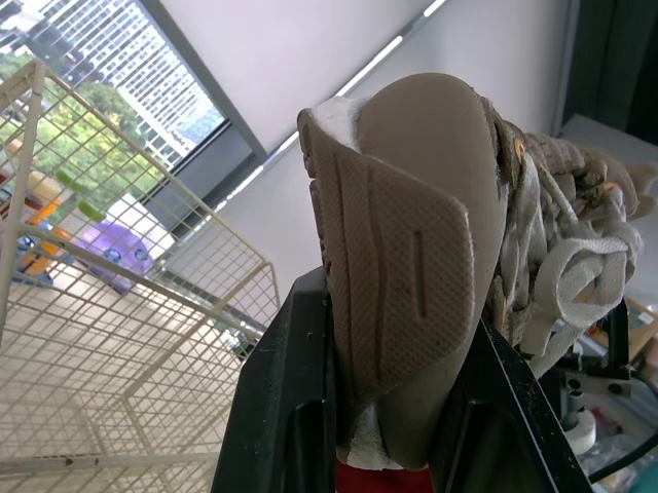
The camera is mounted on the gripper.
Of the surface at (202, 24) and the surface at (374, 121), is the latter farther from the camera? True or false? -> false
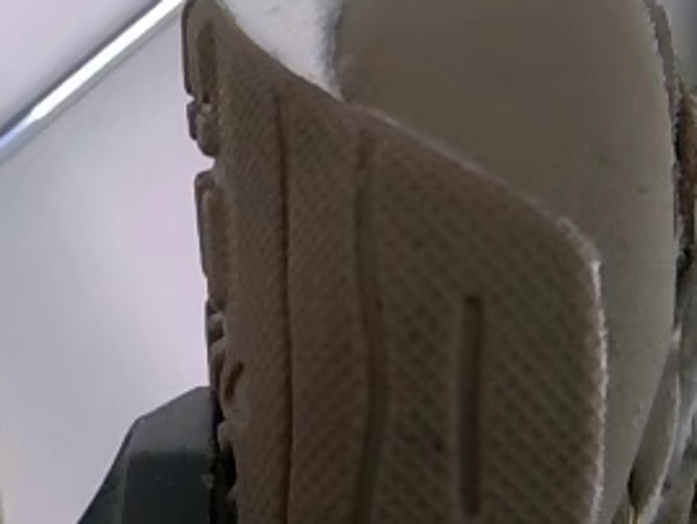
Of the surface at (553, 351) and the surface at (55, 50), is the latter farther from the camera? True or false? -> true
